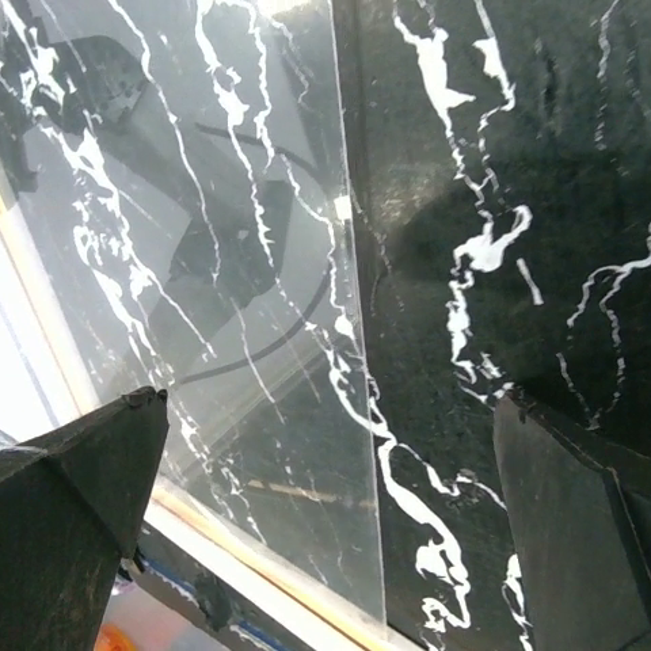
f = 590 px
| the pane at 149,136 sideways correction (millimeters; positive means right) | -58 |
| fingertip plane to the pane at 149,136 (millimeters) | 89 |
